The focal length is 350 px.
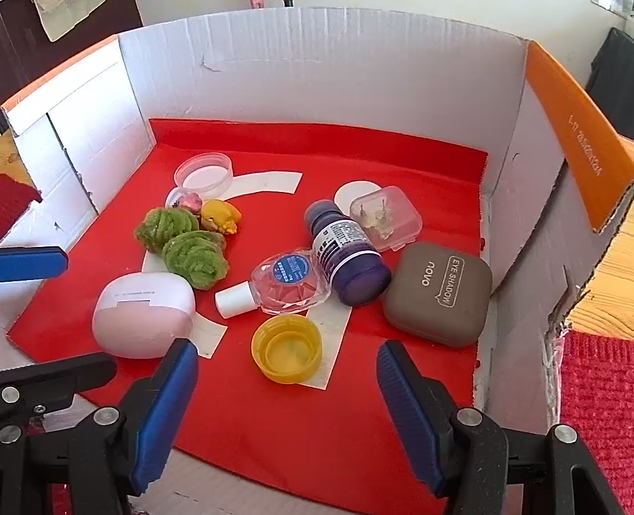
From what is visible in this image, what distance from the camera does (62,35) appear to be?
821 millimetres

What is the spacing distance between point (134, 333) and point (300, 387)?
7.7 cm

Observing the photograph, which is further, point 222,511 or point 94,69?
point 94,69

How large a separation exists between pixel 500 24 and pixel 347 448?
4.206 ft

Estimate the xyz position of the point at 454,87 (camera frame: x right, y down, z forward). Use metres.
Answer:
(0.081, -0.097, 0.175)

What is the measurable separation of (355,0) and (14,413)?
1.30m

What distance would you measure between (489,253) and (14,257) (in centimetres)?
25.6

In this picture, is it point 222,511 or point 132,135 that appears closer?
point 222,511

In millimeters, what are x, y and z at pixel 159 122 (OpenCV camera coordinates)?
(-123, -108, 246)

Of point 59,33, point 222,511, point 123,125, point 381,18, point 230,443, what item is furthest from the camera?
point 59,33

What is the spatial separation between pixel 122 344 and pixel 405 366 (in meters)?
0.12

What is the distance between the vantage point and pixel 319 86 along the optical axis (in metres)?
0.20

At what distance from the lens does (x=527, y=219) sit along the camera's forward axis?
14.3cm

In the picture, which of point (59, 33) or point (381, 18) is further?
point (59, 33)

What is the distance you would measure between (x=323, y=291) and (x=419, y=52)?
0.14 meters

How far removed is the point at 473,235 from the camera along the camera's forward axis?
192 millimetres

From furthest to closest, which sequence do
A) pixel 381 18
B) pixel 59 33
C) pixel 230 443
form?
pixel 59 33 → pixel 381 18 → pixel 230 443

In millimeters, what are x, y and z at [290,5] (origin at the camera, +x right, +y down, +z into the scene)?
(-65, -816, 930)

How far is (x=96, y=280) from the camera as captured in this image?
0.606 ft

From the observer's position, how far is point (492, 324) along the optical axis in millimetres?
159

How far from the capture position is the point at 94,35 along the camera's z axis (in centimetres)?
97.5

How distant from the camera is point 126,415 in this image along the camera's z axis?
2.74 inches

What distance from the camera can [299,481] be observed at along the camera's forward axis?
0.12 meters
